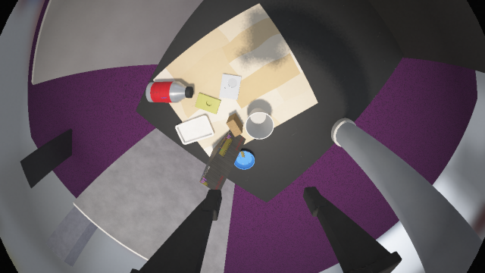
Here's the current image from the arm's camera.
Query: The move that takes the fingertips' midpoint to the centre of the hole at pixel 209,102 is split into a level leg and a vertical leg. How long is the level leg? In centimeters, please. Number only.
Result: 11.9
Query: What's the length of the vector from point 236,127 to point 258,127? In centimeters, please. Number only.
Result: 6.7
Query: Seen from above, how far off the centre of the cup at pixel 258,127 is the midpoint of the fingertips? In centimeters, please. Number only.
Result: 5.8
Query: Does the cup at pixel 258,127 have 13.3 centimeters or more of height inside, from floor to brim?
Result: no
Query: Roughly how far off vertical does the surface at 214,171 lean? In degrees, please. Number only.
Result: 31
